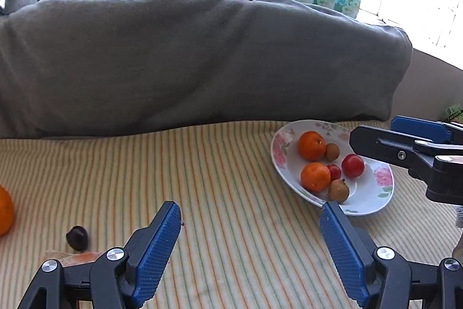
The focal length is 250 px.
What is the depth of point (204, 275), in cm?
19.5
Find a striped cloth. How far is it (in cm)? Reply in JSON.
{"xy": [251, 308], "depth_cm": 17.4}
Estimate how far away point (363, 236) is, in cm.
8.3
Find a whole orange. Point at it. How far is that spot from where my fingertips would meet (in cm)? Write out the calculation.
Where the fingertips would meet: at (250, 204), depth ≈ 13.1 cm
Whole orange: at (311, 146), depth ≈ 32.3 cm
Ahead = object depth - fingertip depth = 32.3 - 13.1 = 19.2 cm
Right of the fingertips ≈ 8.2 cm
Down from the fingertips ≈ -2.6 cm
Distance = √(ahead² + right² + down²) = √(19.2² + 8.2² + (-2.6)²) = 21.0 cm
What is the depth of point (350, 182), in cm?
31.7
